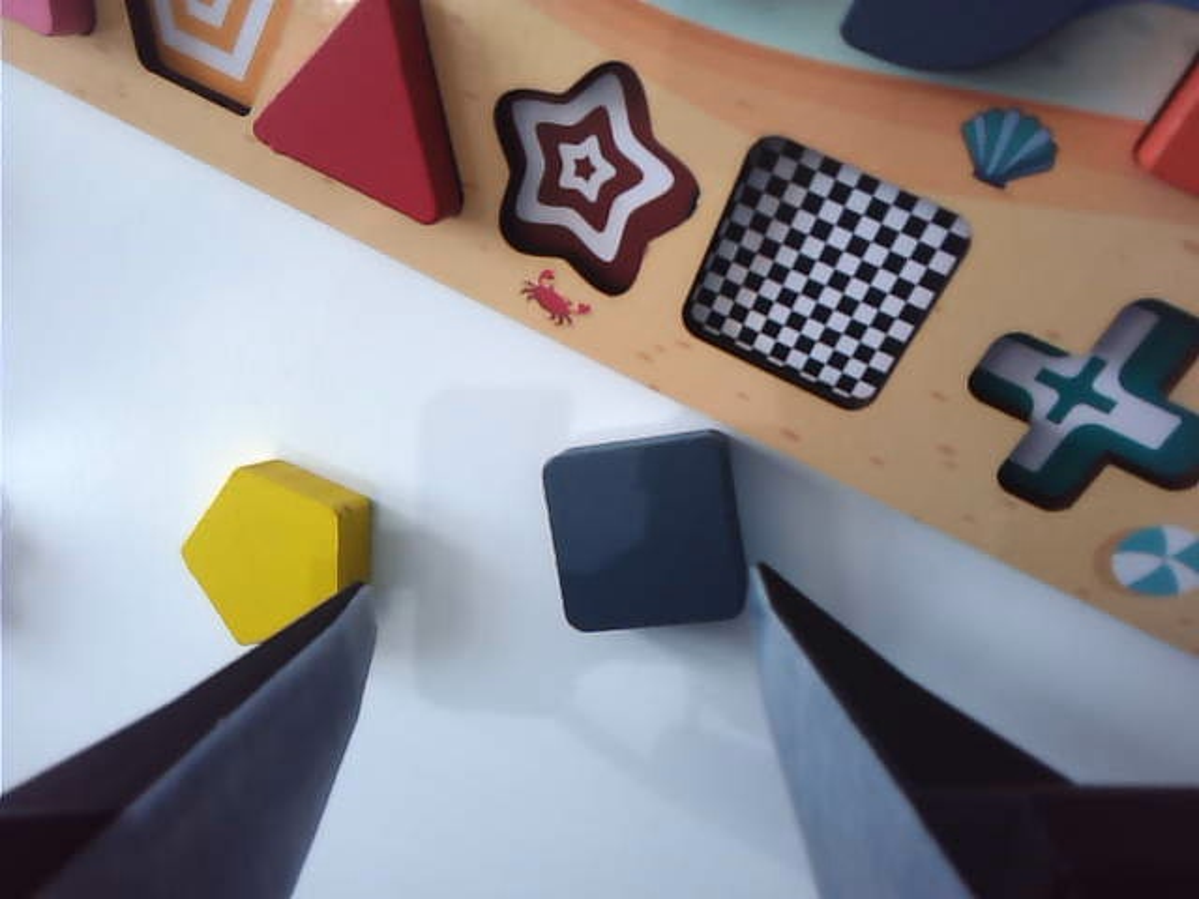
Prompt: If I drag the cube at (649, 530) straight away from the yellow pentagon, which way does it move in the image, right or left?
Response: right

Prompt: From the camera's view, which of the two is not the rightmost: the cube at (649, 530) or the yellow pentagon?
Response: the yellow pentagon

